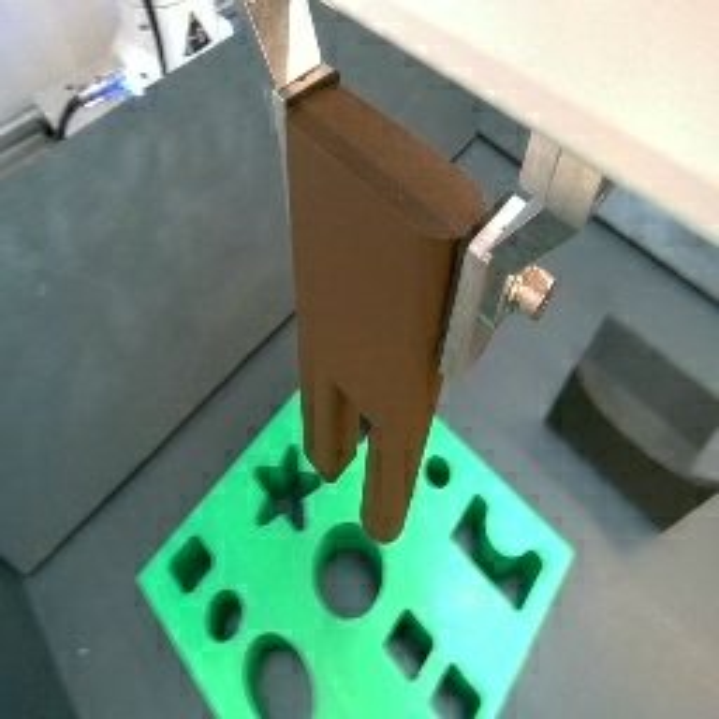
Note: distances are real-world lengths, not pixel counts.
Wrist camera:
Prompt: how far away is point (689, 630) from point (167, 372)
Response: The straight-line distance between point (167, 372) and point (689, 630) is 48.4 cm.

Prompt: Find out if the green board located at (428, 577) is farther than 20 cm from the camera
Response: Yes

